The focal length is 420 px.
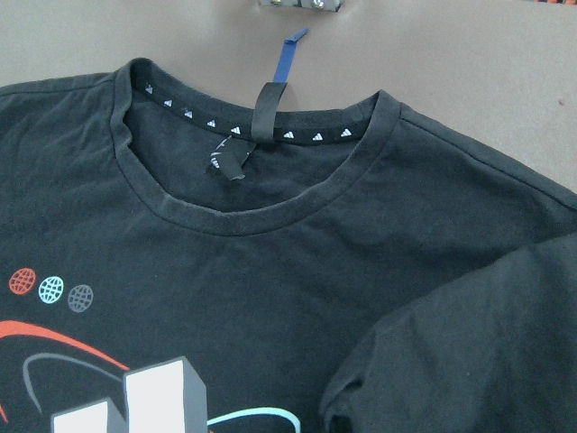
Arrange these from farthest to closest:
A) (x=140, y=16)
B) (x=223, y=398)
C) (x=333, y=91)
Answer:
(x=140, y=16) → (x=333, y=91) → (x=223, y=398)

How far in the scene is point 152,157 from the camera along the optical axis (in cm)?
29.6

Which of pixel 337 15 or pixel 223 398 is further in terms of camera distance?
pixel 337 15

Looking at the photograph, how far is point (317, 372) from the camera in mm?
229

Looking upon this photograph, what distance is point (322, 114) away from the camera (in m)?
0.28

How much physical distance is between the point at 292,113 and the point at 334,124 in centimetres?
3.1

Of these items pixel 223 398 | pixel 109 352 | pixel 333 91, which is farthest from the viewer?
pixel 333 91

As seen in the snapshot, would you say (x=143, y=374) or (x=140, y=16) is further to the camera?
(x=140, y=16)

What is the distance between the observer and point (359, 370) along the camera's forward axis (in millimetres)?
225

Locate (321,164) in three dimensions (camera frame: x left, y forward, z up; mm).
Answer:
(-21, 275, 33)

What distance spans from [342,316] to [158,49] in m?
0.25

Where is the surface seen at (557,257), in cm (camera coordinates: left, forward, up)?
(-14.8, 22.9, -2.3)

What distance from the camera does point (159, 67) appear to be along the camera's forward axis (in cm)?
31.6

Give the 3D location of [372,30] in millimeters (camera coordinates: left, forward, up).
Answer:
(-60, 302, 134)

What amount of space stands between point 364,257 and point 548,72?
0.17 m

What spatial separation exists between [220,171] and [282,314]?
0.10 m

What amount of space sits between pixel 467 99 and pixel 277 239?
0.509ft

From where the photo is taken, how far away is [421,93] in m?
0.28

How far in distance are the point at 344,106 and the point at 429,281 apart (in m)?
0.13

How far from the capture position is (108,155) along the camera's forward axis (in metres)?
0.30

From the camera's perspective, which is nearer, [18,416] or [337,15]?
[18,416]

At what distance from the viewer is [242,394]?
0.23 metres

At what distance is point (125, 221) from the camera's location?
283mm
